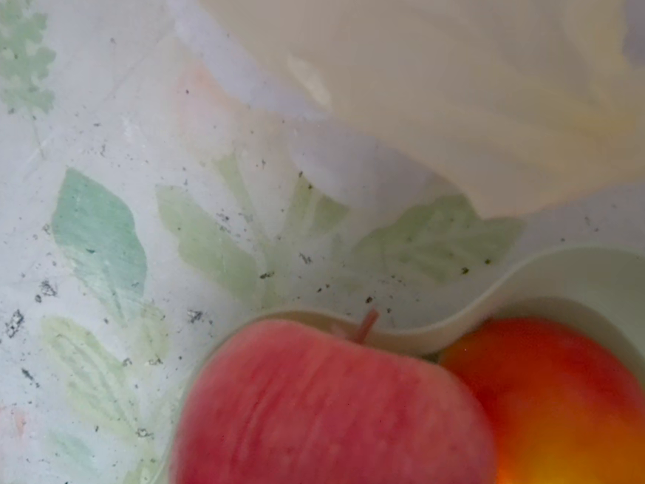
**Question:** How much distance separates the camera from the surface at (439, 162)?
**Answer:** 0.159 m.

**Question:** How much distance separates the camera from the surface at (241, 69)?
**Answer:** 0.151 m.

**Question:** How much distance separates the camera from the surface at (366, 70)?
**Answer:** 0.151 m.

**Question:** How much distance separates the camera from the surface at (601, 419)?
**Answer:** 0.110 m.

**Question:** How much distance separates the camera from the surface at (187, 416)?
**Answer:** 0.092 m.

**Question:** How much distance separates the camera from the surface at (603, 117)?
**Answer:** 0.154 m.

